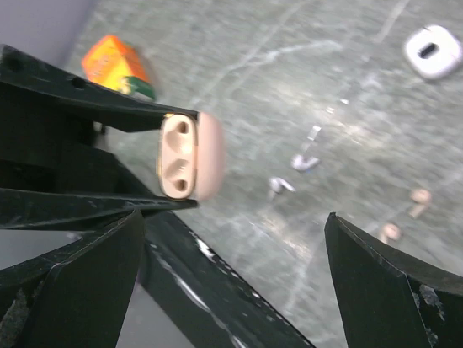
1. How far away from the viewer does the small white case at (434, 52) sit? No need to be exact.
About 34 cm
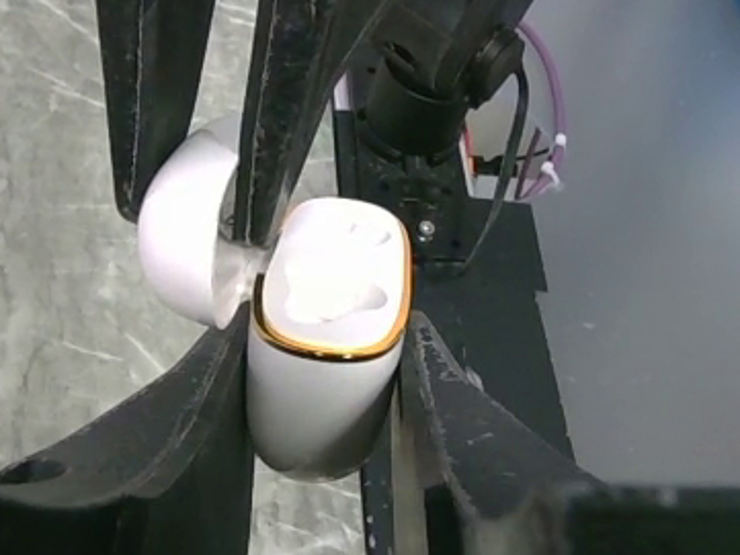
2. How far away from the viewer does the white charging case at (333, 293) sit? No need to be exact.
About 12 cm
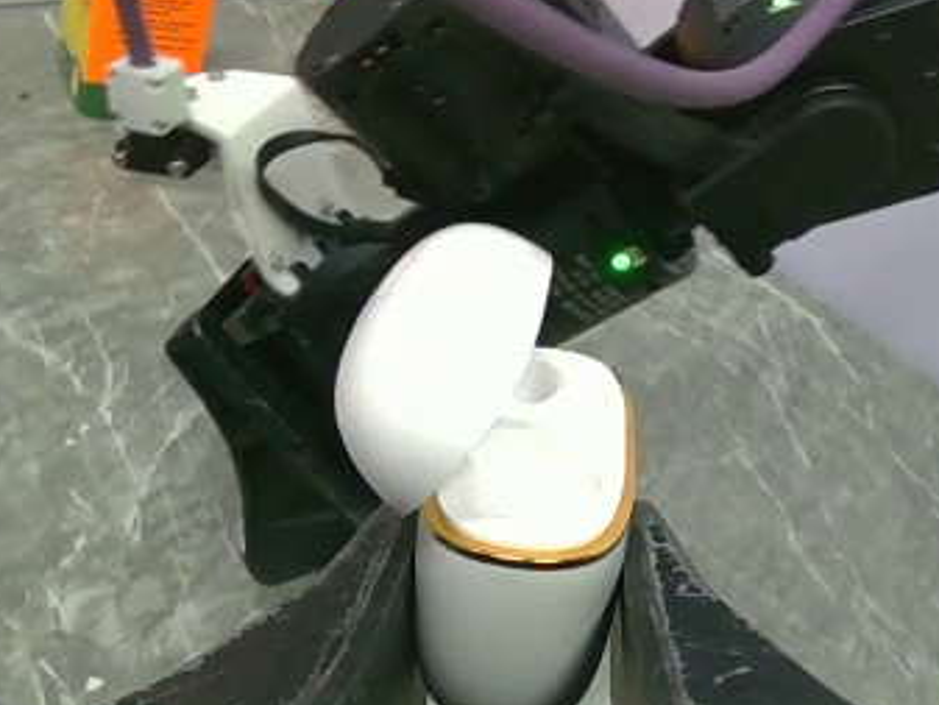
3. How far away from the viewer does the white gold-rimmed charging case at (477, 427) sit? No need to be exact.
About 11 cm
